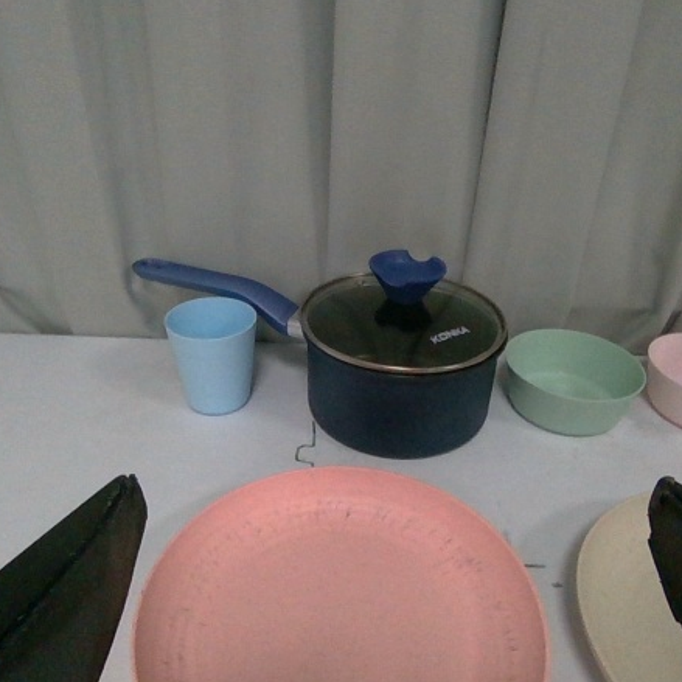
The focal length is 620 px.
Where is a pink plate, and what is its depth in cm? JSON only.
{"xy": [341, 597], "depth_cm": 38.2}
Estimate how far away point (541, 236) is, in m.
0.56
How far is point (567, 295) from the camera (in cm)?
59.3
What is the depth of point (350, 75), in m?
0.48
